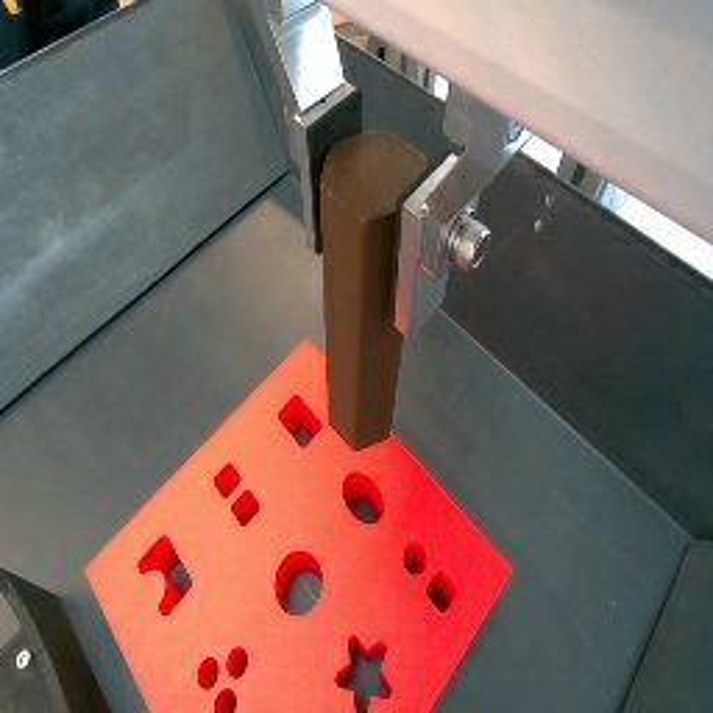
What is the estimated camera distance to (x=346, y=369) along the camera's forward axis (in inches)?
6.51

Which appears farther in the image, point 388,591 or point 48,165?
point 48,165

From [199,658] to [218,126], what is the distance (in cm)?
43.0

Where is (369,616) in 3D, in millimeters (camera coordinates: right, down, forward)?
(15, 139, 307)

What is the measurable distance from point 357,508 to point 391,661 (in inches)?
4.08

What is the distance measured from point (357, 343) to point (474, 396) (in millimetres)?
312

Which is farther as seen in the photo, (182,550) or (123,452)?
(123,452)

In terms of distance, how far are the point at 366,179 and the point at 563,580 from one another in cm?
34.3

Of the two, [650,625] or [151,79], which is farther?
[151,79]

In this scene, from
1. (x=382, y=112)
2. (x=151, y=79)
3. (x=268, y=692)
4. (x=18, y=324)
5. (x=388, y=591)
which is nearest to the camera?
(x=268, y=692)

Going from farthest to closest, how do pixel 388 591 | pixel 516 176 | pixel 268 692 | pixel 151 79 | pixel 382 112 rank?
pixel 151 79, pixel 382 112, pixel 516 176, pixel 388 591, pixel 268 692

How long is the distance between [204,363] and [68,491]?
0.15 metres

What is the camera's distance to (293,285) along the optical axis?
0.50 m

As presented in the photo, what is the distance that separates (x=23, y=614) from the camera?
0.986ft

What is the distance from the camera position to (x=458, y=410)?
1.407 ft

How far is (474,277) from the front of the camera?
42.1cm

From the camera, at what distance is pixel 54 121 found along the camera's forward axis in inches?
17.25

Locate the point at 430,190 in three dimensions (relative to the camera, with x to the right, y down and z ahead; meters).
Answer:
(0.021, -0.033, 0.114)

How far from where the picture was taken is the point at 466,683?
1.083 ft

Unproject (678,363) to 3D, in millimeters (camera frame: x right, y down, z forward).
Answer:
(239, 4, 313)

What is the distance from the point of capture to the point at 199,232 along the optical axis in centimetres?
52.6

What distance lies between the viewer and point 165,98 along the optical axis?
48.5 cm

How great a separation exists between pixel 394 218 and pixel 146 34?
46.9cm
